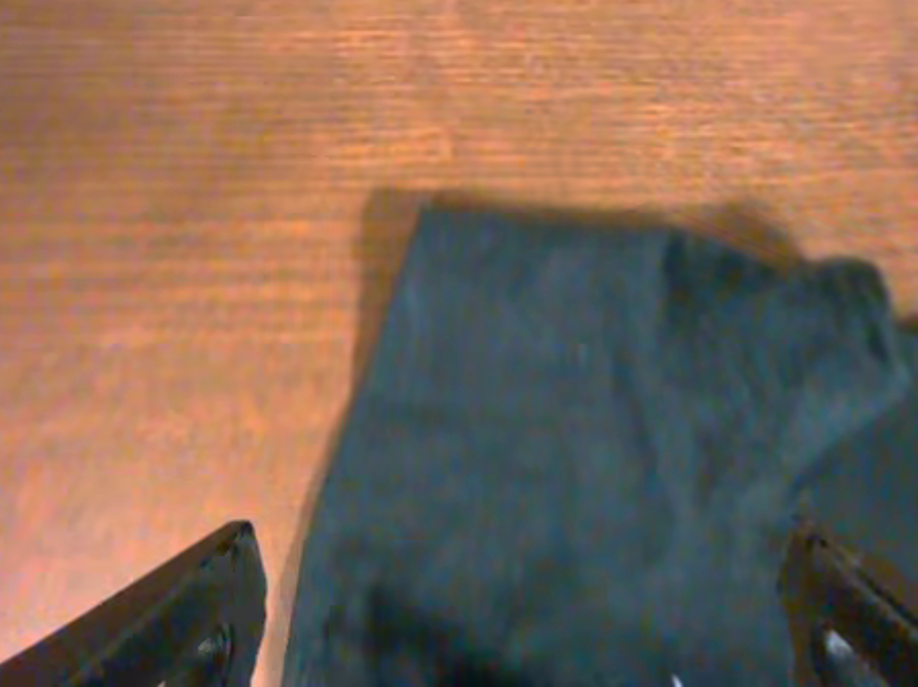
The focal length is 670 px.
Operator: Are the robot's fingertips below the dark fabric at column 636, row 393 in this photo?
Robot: yes
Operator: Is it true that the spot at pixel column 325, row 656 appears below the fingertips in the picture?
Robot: yes
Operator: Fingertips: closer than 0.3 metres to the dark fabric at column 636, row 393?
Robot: yes
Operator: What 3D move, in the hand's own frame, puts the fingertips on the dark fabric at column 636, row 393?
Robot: right: 0.034 metres / down: 0.038 metres / forward: 0.104 metres
